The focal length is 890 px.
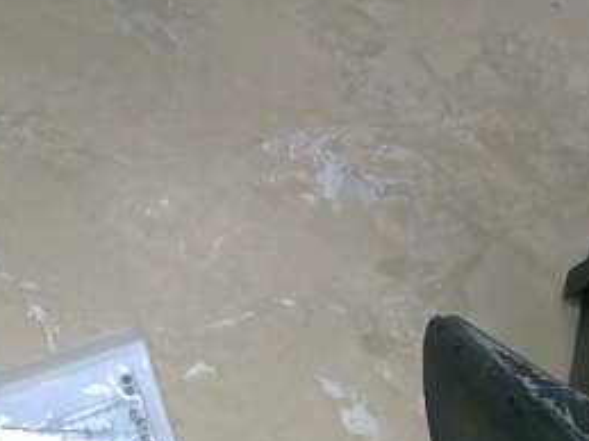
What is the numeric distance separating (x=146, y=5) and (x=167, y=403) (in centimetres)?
20.4

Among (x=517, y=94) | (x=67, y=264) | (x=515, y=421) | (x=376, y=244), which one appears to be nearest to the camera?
(x=515, y=421)

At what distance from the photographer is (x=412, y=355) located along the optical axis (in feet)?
1.341

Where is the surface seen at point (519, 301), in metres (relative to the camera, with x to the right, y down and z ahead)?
(0.106, 0.038, 0.428)

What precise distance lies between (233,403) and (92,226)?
103mm

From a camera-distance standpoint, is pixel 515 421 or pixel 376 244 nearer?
pixel 515 421

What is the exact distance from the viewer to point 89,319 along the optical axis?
1.275 ft

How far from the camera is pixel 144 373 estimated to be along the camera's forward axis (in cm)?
38.1

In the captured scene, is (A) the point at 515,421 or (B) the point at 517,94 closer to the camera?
(A) the point at 515,421

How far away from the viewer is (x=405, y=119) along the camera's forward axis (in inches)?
17.84

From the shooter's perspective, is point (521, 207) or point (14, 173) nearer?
point (14, 173)

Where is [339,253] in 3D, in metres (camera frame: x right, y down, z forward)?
(0.021, 0.015, 0.421)

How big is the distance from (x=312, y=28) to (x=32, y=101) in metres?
0.149

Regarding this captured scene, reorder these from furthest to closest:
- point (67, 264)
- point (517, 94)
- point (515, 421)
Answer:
point (517, 94) → point (67, 264) → point (515, 421)

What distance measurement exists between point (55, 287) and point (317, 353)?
0.397 feet

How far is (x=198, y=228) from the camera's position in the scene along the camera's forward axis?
16.27 inches

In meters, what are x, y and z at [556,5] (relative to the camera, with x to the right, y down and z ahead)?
(0.144, -0.119, 0.495)

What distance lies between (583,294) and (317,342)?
4.99 inches

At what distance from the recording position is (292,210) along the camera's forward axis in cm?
42.5

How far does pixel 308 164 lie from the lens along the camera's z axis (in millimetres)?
435

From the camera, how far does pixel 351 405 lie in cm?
39.6

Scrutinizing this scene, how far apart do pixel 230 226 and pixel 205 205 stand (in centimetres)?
1.6

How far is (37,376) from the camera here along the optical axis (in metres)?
0.372
